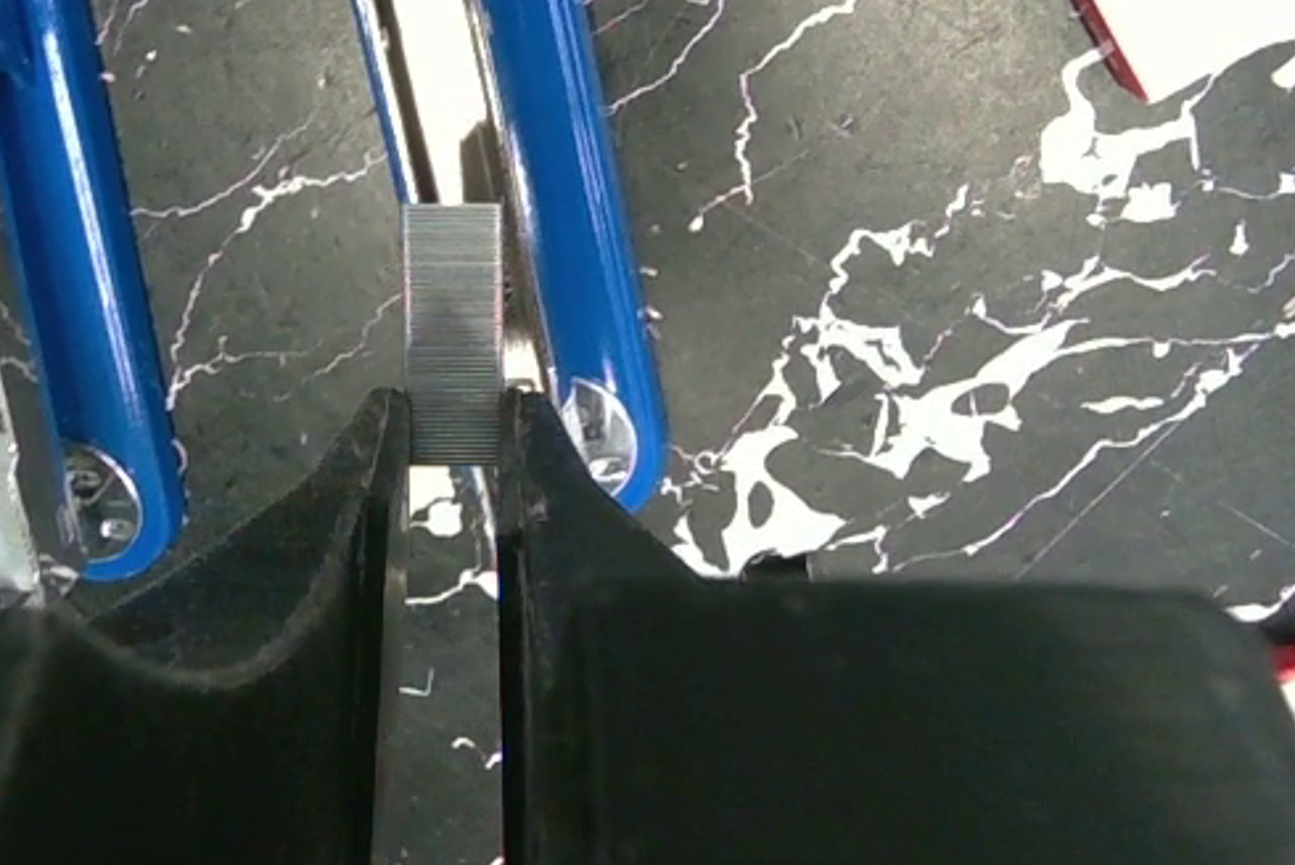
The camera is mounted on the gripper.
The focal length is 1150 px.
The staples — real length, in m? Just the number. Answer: 0.033
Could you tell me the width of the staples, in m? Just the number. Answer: 0.012
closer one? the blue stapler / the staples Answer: staples
